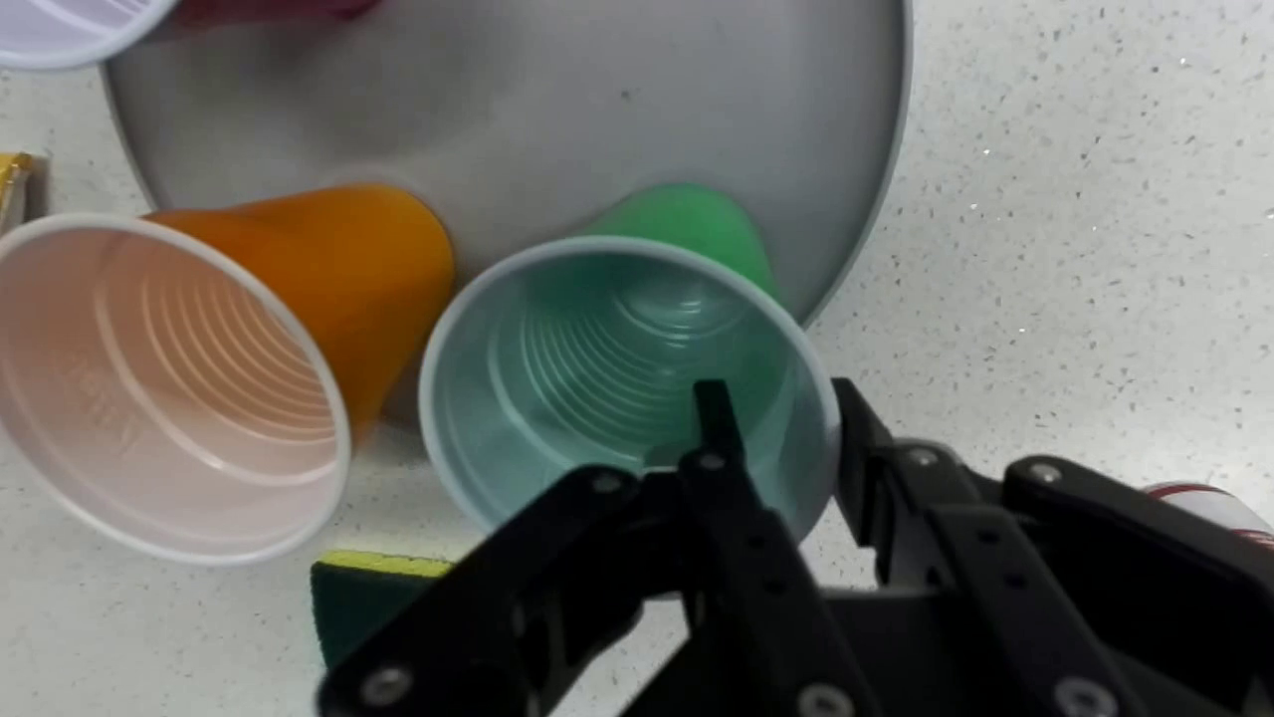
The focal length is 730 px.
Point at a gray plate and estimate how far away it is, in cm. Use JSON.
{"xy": [617, 111], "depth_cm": 24.6}
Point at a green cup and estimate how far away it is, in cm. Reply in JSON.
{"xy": [607, 368], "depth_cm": 21.8}
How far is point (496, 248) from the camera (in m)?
0.27
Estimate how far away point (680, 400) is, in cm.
21.7
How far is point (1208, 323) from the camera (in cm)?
25.5
